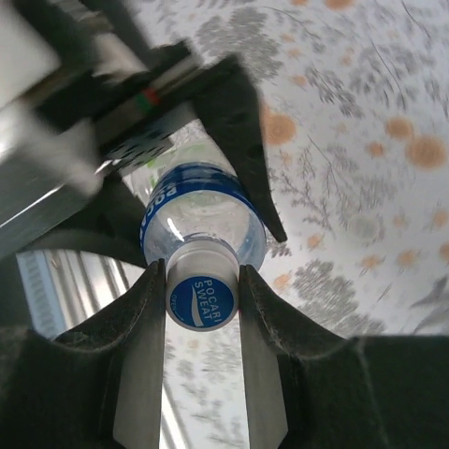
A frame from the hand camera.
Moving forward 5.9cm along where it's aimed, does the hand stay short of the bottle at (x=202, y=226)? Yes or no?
no
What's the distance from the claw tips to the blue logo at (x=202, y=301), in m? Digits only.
0.014
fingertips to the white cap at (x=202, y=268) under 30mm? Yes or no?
yes
